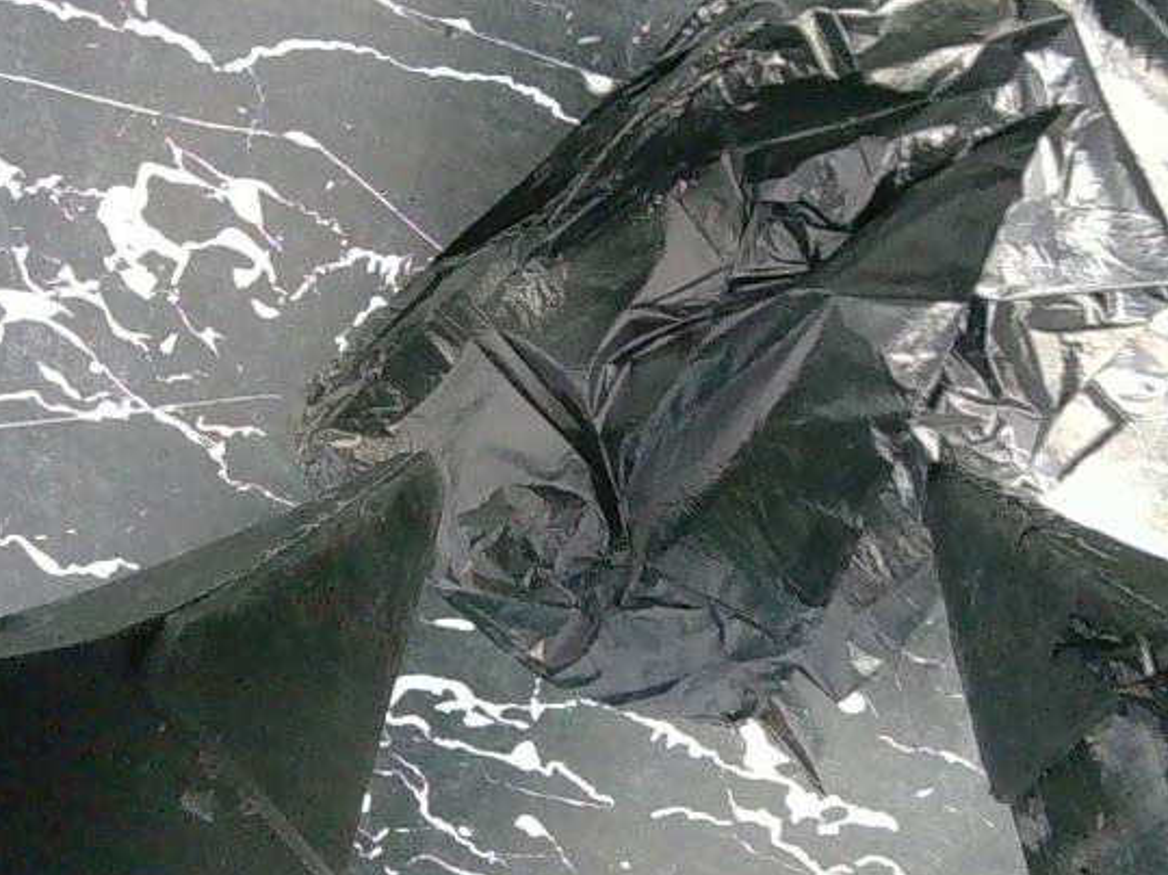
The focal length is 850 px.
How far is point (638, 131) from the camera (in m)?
0.16
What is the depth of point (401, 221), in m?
0.18
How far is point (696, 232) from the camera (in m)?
0.15
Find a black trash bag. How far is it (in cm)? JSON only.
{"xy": [937, 187], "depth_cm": 14.2}
